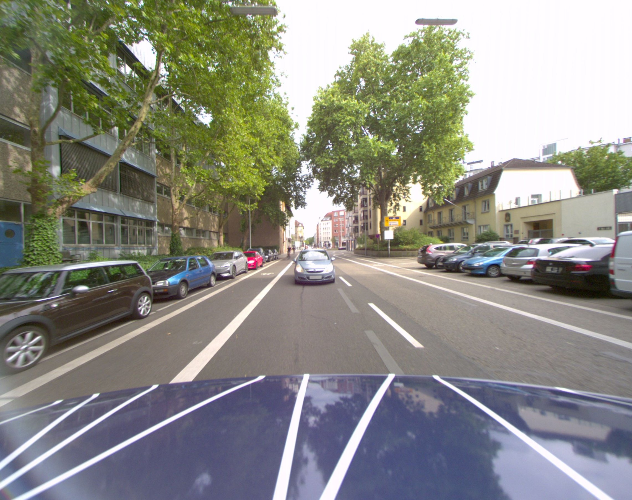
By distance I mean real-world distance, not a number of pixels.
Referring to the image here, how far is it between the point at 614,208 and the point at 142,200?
37.2m

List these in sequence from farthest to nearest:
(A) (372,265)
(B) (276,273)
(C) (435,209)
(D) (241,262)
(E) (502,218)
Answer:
(C) (435,209)
(E) (502,218)
(A) (372,265)
(B) (276,273)
(D) (241,262)

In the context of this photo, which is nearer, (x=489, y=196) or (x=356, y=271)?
(x=356, y=271)

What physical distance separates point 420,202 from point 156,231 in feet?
148

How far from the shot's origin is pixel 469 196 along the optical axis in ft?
121

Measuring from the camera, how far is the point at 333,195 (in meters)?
46.5

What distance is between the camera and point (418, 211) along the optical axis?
1962 inches

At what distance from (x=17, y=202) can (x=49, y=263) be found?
19.0 ft

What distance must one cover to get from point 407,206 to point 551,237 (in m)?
23.3

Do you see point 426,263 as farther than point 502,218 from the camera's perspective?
No

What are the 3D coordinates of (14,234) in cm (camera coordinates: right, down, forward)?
(-1411, -74, 1124)

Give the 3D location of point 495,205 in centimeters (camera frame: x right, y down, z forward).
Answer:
(2228, -562, 3226)

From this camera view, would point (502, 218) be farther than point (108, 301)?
Yes

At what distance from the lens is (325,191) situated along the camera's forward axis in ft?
135

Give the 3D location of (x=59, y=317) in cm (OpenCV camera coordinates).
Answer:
(-411, 109, 388)

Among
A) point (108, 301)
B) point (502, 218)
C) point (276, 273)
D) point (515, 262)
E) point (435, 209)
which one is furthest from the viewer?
point (435, 209)

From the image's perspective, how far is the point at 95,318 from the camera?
454 cm

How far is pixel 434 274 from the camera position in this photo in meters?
14.4

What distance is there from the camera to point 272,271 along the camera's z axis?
1805 centimetres

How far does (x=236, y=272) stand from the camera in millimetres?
13721

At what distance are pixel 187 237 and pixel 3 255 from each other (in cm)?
1776

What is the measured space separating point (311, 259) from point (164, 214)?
18.3m

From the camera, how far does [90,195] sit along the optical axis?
33.0ft
